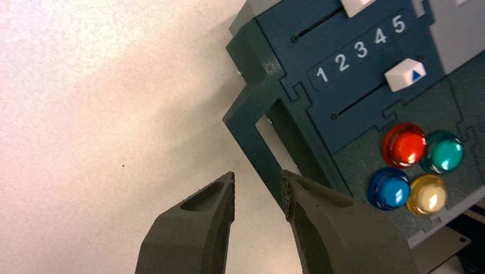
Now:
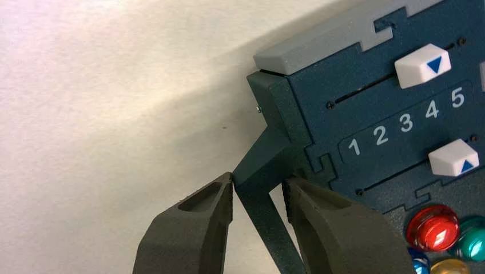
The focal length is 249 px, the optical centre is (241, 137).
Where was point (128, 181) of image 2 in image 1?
[44, 233]
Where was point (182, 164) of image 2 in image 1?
[90, 207]
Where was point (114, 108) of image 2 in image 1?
[13, 171]
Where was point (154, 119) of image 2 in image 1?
[53, 173]
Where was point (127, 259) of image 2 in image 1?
out of view
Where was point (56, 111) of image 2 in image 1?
out of view
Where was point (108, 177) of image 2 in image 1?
[24, 233]
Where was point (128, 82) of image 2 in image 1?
[21, 146]
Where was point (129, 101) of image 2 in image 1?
[26, 162]
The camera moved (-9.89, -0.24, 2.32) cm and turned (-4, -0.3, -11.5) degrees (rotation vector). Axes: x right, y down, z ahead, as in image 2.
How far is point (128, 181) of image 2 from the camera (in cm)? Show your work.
In image 1: (44, 233)
Lens distortion: small
Corrected for the turn = (44, 233) rotated by (4, 0.3, 11.5) degrees = (37, 174)
Parallax in x = 37 - 128 = -91 px
Pixels from centre = 37 - 241 = -204 px
Depth = (focal length * move right - pixels from centre * move ahead) / parallax = (249 * (-9.89) - (-204) * 2.32) / (-91) = (-2462.61 - (-473.28)) / (-91) = -1989.33 / (-91) = 21.9 cm
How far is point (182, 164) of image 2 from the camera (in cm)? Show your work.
In image 1: (90, 207)
Lens distortion: small
Corrected for the turn = (90, 207) rotated by (4, 0.3, 11.5) degrees = (85, 158)
Parallax in x = 85 - 182 = -97 px
Pixels from centre = 85 - 241 = -156 px
Depth = (focal length * move right - pixels from centre * move ahead) / parallax = (249 * (-9.89) - (-156) * 2.32) / (-97) = (-2462.61 - (-361.92)) / (-97) = -2100.69 / (-97) = 21.7 cm
